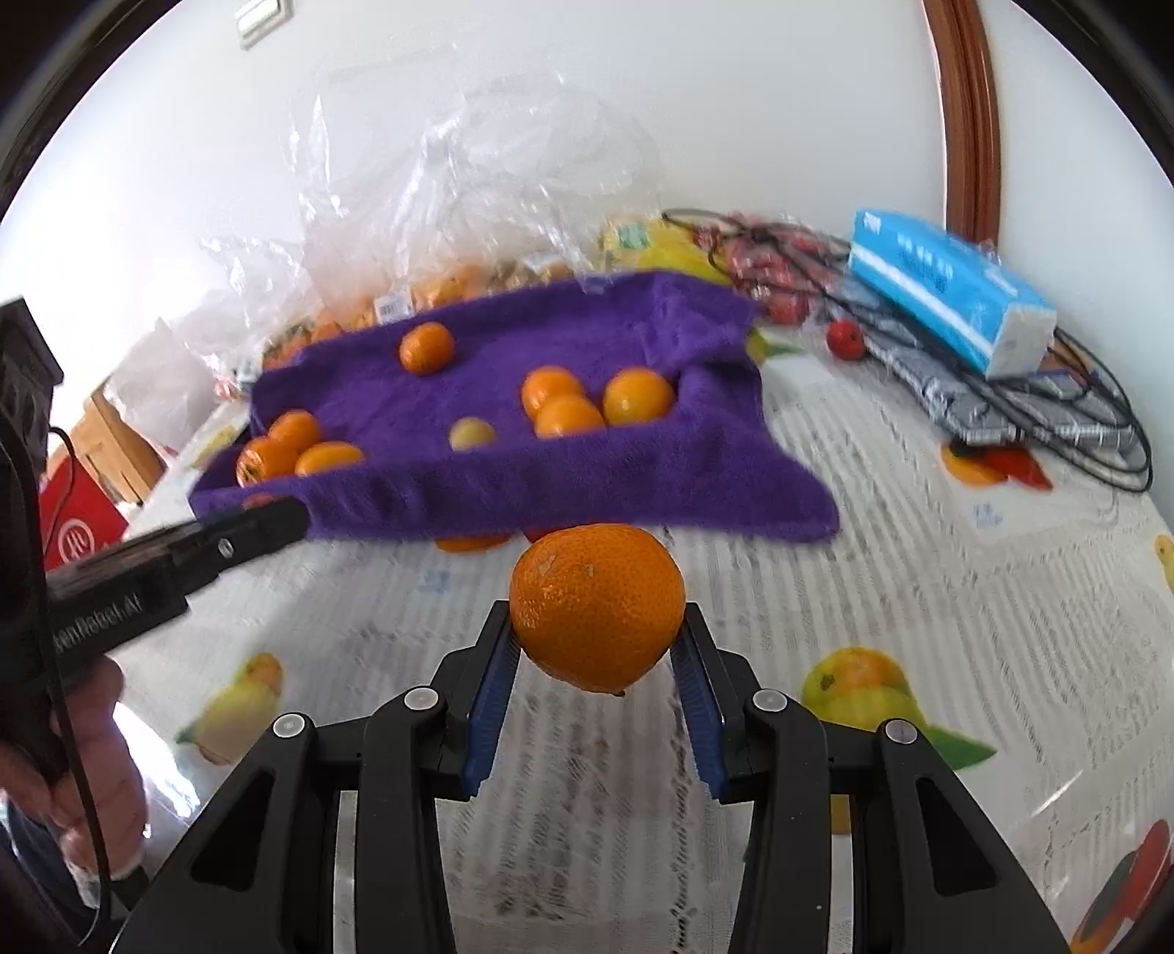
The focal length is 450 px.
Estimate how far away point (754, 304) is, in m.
0.276
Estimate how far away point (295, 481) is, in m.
0.192
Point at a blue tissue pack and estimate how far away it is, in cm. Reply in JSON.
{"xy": [919, 256], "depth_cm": 21.0}
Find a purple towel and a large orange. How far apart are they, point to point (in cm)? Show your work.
Purple towel: pixel (706, 465), depth ~ 16.3 cm
Large orange: pixel (548, 382), depth ~ 21.7 cm
Gap across the image ~ 7.9 cm
Depth gap = 21.7 - 16.3 = 5.4 cm
Distance = sqrt(gap across the image**2 + depth gap**2) = sqrt(7.9**2 + 5.4**2) = 9.6 cm
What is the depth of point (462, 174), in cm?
27.8
